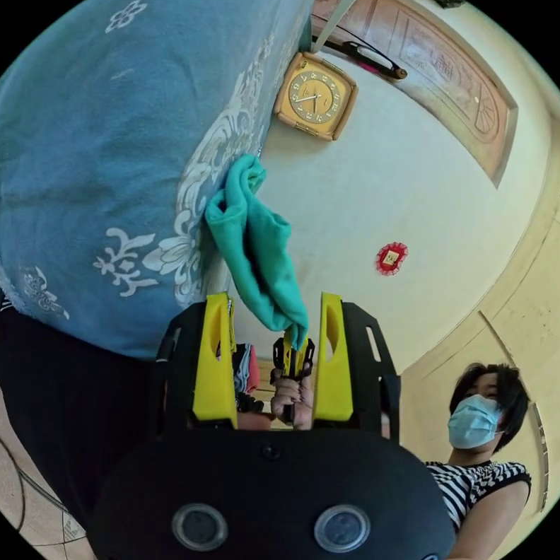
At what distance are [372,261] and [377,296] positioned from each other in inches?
18.47

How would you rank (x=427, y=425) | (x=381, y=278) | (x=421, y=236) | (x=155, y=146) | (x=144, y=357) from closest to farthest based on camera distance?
(x=155, y=146) < (x=144, y=357) < (x=421, y=236) < (x=381, y=278) < (x=427, y=425)

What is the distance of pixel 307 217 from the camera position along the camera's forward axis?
1418 millimetres

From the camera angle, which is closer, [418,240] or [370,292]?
[418,240]

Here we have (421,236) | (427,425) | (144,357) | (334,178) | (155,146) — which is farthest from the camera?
(427,425)

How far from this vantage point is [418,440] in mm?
2094

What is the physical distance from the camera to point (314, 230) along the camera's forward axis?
4.885ft

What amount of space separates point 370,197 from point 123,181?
1526mm

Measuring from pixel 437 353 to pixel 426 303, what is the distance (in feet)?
4.646

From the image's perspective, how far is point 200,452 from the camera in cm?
4.0

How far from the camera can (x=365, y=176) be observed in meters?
1.214

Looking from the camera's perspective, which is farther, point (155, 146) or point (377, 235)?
point (377, 235)

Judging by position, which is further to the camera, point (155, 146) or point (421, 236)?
point (421, 236)

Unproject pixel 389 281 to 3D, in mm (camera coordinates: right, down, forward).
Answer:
(1083, -7, 1805)

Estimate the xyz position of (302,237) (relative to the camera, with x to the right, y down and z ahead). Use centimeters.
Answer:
(17.4, -33.3, 152.5)

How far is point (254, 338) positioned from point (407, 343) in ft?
7.513

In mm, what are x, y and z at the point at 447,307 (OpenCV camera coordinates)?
(2258, 303, 2088)

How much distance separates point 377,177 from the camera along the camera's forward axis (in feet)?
3.988

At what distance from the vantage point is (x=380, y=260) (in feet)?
5.432

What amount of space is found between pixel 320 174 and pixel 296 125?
1.237 feet

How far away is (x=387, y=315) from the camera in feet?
7.023

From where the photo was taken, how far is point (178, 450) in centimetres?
3.9

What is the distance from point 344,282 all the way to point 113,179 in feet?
6.117
